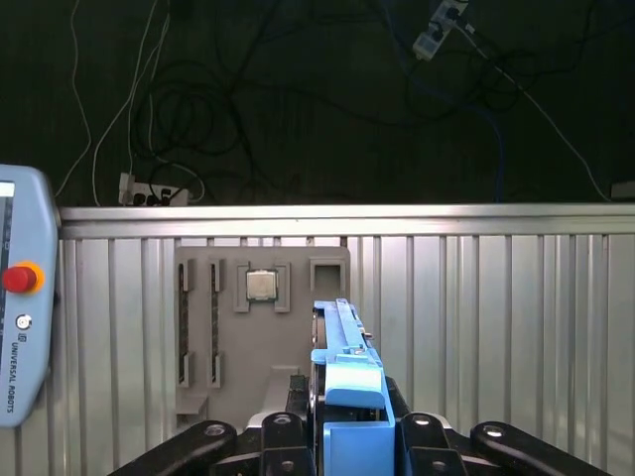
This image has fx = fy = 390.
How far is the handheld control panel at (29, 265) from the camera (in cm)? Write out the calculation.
True span ≈ 27.9 cm
Opposite edges: (29, 167), (29, 413)
Apparent span = 413 − 167 = 246 px
Depth = focal length × true span ÷ apparent span = 390 × 27.9 ÷ 246 = 44.2 cm
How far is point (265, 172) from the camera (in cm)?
128.6
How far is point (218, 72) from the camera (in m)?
1.276
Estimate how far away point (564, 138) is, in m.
1.313
